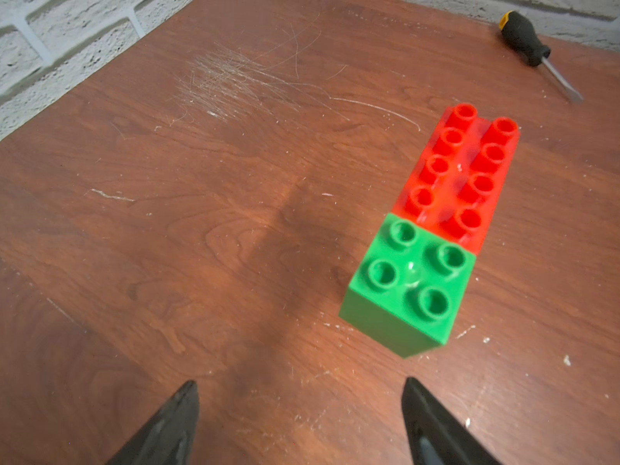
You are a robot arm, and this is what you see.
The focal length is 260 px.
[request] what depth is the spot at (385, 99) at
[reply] approx. 32.6 centimetres
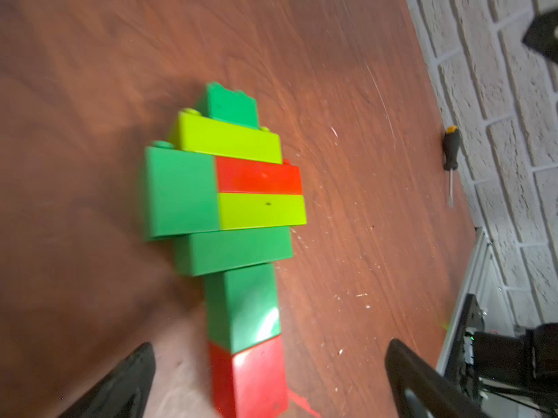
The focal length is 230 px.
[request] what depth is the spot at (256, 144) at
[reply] approx. 14.5 centimetres
